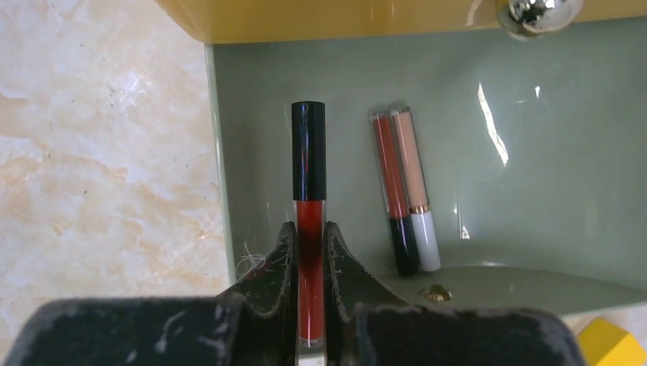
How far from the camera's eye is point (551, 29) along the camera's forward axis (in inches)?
3.97

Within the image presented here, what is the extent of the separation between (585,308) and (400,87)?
15.5 cm

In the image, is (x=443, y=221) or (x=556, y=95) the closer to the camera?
(x=556, y=95)

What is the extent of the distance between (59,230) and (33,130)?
6.4 centimetres

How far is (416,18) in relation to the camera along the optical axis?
120 mm

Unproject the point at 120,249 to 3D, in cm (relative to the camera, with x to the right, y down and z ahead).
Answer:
(-13.0, 4.2, 22.0)

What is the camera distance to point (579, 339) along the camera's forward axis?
0.830 feet

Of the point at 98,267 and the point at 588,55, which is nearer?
the point at 588,55

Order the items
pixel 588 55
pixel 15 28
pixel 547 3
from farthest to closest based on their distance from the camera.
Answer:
pixel 15 28, pixel 588 55, pixel 547 3

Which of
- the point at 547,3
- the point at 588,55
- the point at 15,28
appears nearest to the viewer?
the point at 547,3

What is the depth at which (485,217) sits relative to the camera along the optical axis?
0.238 m

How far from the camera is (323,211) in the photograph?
13.4cm

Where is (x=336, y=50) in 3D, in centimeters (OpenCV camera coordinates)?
(0.8, -8.1, 21.2)

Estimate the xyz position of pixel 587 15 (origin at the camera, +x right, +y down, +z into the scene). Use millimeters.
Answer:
(106, -67, 137)

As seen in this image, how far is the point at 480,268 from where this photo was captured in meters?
0.231

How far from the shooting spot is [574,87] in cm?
19.2

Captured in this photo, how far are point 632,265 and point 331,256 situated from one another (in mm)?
181

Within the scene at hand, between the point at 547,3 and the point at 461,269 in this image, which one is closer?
the point at 547,3

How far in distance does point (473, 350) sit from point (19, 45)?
11.23 inches

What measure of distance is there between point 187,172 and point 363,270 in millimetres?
165

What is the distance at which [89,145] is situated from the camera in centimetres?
21.6

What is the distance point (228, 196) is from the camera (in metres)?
0.142

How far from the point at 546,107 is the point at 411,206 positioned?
10.0 cm
